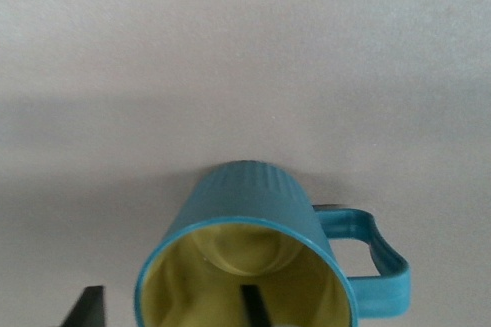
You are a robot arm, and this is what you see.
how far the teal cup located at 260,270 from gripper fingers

around 7.4 centimeters

